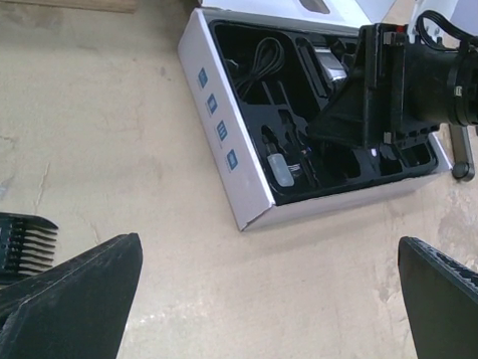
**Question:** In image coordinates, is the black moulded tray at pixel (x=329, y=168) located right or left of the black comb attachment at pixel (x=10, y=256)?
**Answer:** Right.

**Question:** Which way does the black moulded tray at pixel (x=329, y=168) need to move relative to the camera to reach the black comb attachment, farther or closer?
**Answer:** Closer.

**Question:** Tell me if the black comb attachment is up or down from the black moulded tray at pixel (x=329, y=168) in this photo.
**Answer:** Down.

